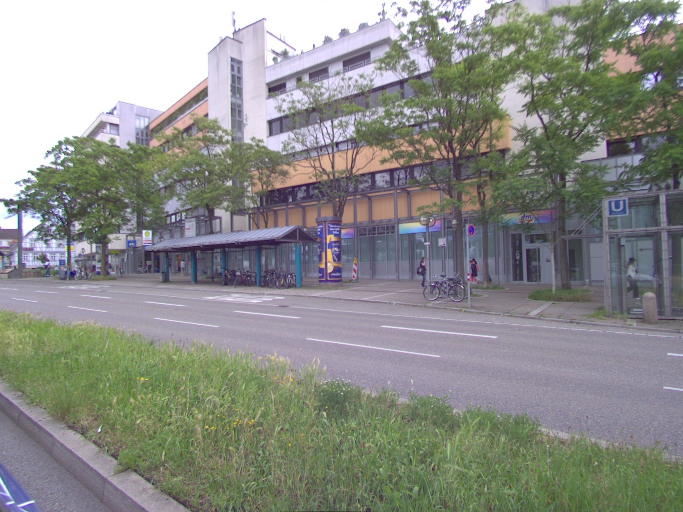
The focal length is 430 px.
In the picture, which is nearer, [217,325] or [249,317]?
[217,325]

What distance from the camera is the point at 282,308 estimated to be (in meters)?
17.0

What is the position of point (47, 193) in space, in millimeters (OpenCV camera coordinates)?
(-24089, -4997, 34138)

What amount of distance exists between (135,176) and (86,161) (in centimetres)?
392

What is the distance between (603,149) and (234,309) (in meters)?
24.9

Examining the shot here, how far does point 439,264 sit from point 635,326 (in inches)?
769

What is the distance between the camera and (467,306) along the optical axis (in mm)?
16260

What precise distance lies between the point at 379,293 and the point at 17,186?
35546 millimetres

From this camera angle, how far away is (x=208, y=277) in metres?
36.7

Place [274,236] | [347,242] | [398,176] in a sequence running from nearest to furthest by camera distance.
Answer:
[274,236]
[347,242]
[398,176]

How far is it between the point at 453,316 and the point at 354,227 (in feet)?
59.4

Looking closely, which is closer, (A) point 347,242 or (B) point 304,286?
(B) point 304,286

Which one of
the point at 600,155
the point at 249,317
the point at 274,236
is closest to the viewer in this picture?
the point at 249,317

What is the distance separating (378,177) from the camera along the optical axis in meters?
34.8

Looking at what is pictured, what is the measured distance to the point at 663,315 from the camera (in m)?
11.9

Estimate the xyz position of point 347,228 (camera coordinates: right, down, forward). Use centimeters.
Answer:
(49, -225, 3515)

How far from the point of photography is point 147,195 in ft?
125

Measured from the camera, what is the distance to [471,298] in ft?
61.9

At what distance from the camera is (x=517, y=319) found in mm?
13141

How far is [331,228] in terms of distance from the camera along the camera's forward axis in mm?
25203

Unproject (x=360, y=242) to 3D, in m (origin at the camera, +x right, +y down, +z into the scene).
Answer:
(1.51, -1.07, 34.44)

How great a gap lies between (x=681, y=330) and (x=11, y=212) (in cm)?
5069

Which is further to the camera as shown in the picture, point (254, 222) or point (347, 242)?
point (254, 222)
